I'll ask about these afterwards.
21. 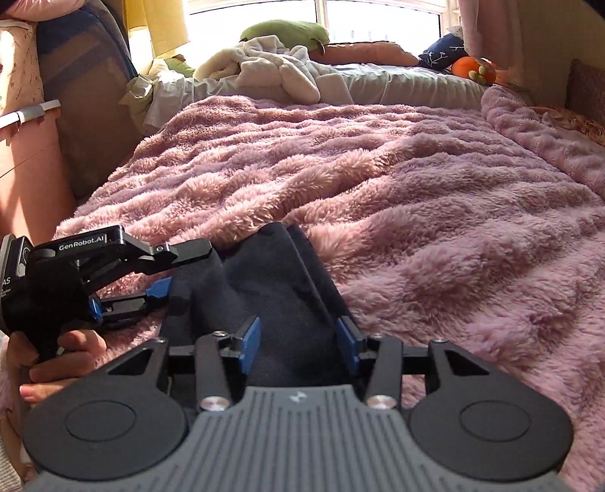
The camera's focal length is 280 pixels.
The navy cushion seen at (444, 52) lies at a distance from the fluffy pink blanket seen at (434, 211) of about 1215 millimeters.
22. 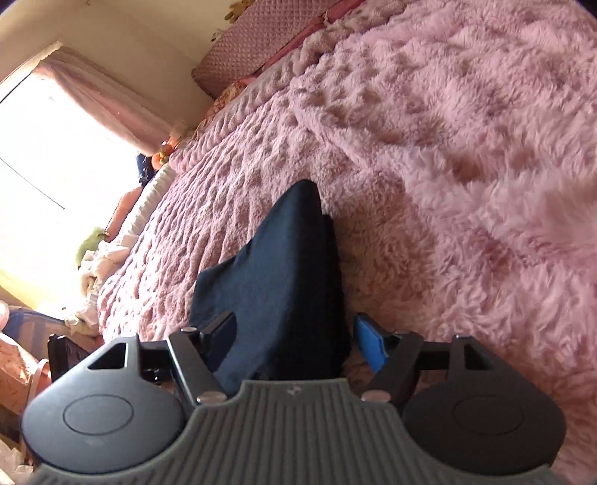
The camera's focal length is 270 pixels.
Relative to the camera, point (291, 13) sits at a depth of 1372 millimeters.
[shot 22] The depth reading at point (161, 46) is 1790 millimeters.
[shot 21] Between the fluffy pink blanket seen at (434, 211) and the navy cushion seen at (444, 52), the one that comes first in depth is the fluffy pink blanket.
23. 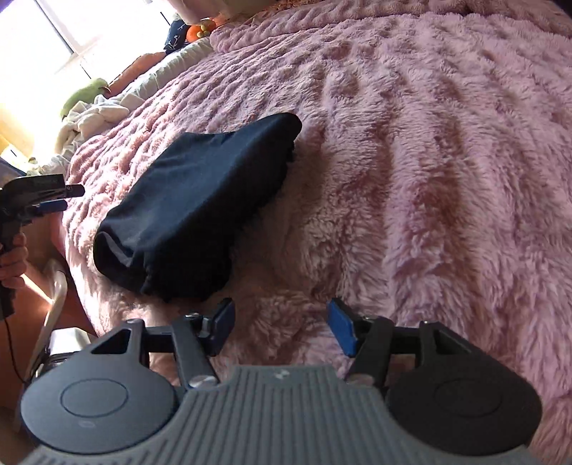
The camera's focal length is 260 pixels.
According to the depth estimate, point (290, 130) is 213 millimeters from the camera.
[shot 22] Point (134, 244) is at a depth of 1436 millimeters.
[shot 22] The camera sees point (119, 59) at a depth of 1499 millimeters.
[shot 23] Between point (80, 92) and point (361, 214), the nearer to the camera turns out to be point (361, 214).
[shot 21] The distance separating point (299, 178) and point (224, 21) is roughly 1525 millimeters.
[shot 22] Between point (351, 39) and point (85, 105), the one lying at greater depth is point (85, 105).
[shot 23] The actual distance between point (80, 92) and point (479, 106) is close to 1767 millimeters.
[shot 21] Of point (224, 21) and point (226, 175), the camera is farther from point (224, 21).
